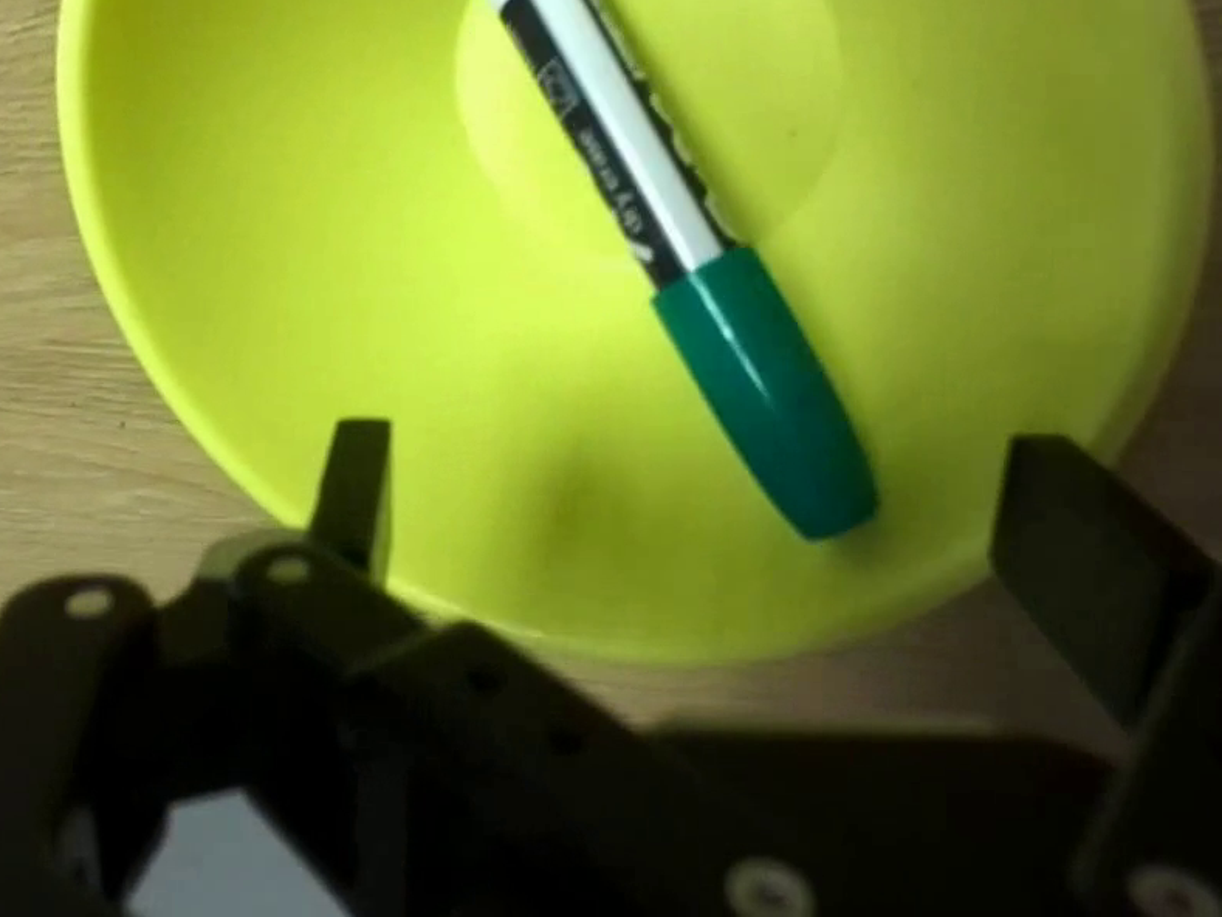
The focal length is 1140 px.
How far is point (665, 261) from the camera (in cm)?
21.6
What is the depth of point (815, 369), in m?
0.206
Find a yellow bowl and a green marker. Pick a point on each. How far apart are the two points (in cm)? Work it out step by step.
Yellow bowl: at (233, 188), depth ≈ 21.8 cm
Green marker: at (663, 205), depth ≈ 21.4 cm
Offset in the image plane ≈ 8.2 cm
Depth offset = 21.8 − 21.4 = 0.4 cm
Total distance = √(offset in the image plane² + depth offset²) = √(8.2² + 0.4²) = 8.2 cm
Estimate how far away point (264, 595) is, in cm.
11.2
